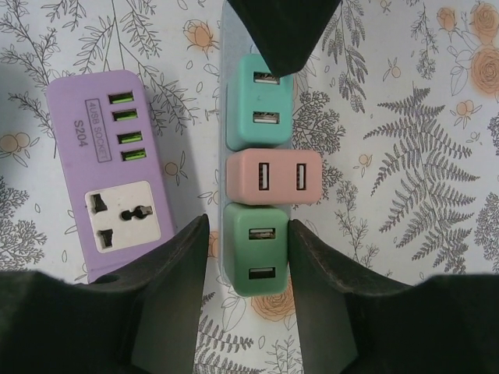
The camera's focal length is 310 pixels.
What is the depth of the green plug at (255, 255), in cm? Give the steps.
True size ≈ 4.0 cm
Endpoints: (255, 206), (255, 295)
Apparent size = 295 - 206 = 89 px
Distance from the camera = focal length × true size / apparent size = 310 × 4.0 / 89 = 13.9 cm
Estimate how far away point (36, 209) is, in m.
0.183
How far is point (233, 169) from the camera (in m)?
0.145
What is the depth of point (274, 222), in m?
0.140
